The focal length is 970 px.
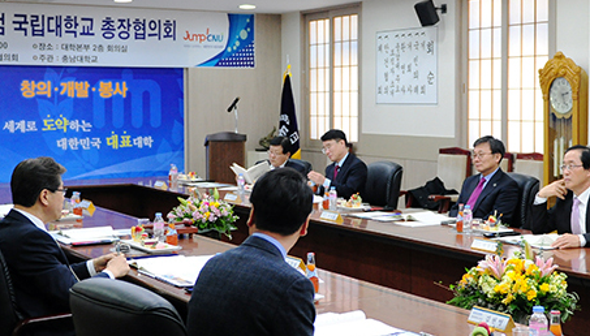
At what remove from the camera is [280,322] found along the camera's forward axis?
2382 mm

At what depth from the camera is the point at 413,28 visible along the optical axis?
1013cm

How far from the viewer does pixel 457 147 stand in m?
9.54

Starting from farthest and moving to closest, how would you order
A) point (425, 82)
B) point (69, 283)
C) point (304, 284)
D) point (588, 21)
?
1. point (425, 82)
2. point (588, 21)
3. point (69, 283)
4. point (304, 284)

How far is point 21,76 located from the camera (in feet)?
37.8

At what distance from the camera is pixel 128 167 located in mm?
12186

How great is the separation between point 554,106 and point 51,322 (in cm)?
557

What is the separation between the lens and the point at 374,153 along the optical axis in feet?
35.8

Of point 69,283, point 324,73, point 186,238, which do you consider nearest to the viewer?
point 69,283

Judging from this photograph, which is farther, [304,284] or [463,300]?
[463,300]

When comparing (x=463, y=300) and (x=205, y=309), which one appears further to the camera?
(x=463, y=300)

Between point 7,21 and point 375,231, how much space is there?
7.09 metres

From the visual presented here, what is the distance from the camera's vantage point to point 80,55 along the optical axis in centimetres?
1176

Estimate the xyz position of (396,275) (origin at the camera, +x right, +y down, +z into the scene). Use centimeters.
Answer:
(59, 62, 555)

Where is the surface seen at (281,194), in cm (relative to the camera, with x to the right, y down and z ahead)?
(-3, 7, 262)

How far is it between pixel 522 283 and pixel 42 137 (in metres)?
9.81

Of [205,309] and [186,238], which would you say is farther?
[186,238]

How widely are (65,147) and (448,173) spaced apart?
4.88 meters

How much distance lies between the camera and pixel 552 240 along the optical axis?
4.72 m

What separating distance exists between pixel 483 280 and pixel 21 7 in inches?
380

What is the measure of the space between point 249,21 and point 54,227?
703 cm

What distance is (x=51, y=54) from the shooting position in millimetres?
11623

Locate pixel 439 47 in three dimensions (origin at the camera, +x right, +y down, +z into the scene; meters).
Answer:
(1.46, -1.22, 9.78)
